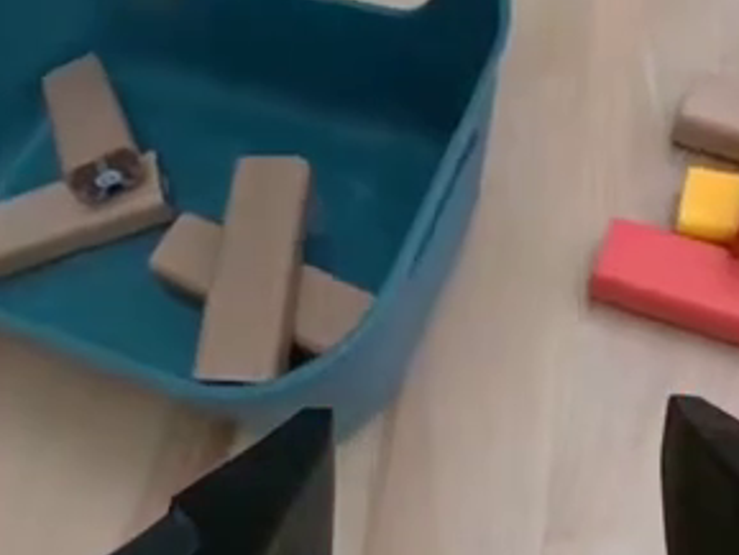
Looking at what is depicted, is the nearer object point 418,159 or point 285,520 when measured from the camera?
point 285,520

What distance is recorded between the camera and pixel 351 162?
0.291m

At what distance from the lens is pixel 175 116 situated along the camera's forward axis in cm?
31.4

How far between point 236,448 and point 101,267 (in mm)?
86

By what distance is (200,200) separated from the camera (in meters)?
0.294

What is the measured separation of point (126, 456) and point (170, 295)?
0.180 feet

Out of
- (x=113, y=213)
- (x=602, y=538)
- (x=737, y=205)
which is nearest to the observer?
(x=602, y=538)

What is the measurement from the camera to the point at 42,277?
290 mm

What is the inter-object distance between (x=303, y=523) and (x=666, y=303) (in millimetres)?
179

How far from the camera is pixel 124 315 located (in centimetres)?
27.7

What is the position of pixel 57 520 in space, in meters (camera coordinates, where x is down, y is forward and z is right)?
(0.073, 0.248, -0.094)

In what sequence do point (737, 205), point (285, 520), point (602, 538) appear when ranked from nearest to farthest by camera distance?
point (285, 520) → point (602, 538) → point (737, 205)

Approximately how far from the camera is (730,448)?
84 millimetres

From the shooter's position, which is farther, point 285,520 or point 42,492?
point 42,492

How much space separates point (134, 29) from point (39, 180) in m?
0.066

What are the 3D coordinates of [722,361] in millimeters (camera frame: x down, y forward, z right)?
(24, 238, 102)

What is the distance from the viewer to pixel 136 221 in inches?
11.23

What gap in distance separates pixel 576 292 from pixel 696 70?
3.85 inches

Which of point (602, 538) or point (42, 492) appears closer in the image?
point (602, 538)

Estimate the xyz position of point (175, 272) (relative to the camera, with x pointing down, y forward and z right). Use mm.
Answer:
(-1, 263, -62)

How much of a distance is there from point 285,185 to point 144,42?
0.099 meters

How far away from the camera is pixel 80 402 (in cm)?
26.7

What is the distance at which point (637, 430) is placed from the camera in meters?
0.232
